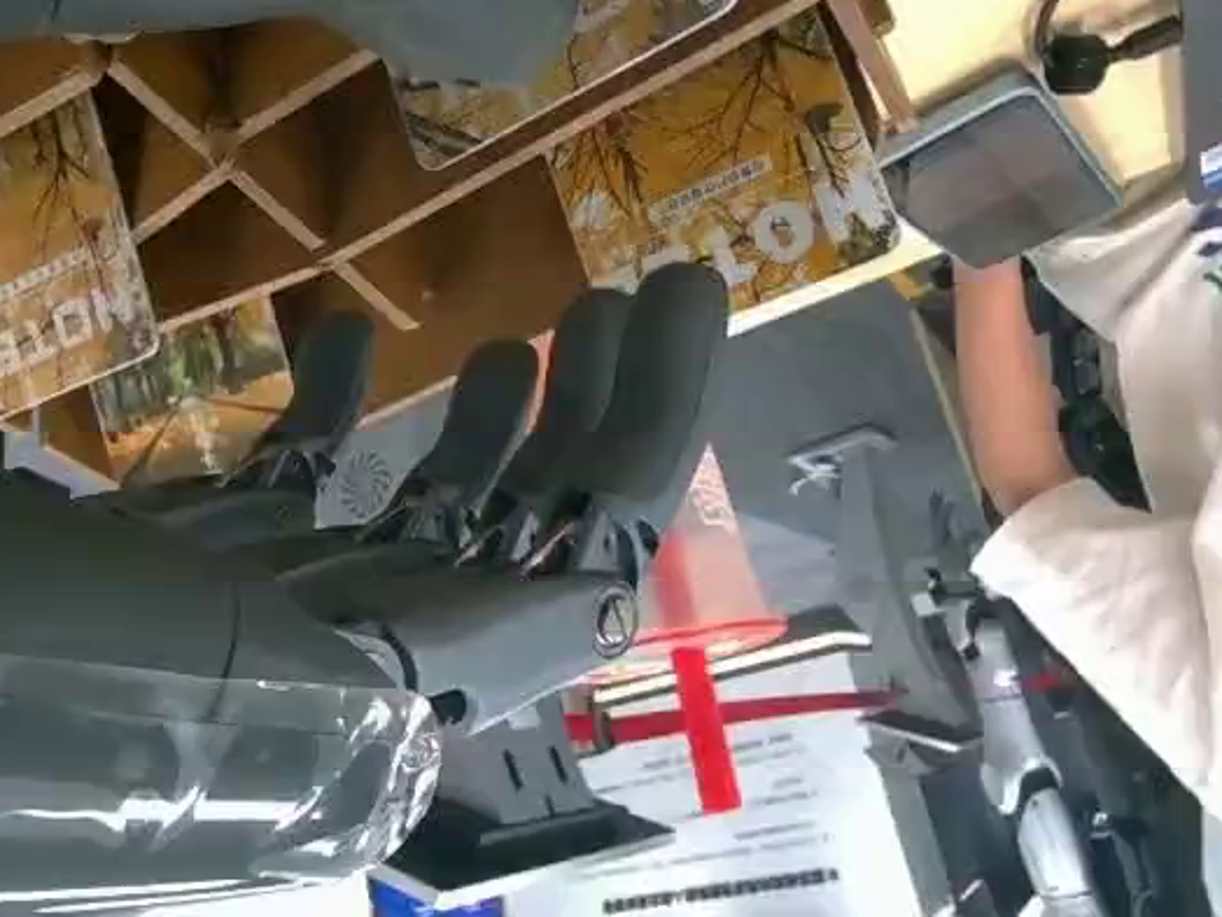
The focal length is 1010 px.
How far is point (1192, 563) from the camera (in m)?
0.750
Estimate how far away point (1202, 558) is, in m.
0.739
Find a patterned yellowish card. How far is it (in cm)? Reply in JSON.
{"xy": [15, 218], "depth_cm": 19.8}
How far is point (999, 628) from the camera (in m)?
1.776
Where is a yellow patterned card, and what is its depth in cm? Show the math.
Pixel: (724, 176)
Endpoints: (577, 240), (861, 127)
Apparent size = sqrt((861 - 577)^2 + (240 - 127)^2) = 306 px
True size ≈ 5.4 cm
Distance = focal length * true size / apparent size = 1010 * 5.4 / 306 = 17.8 cm
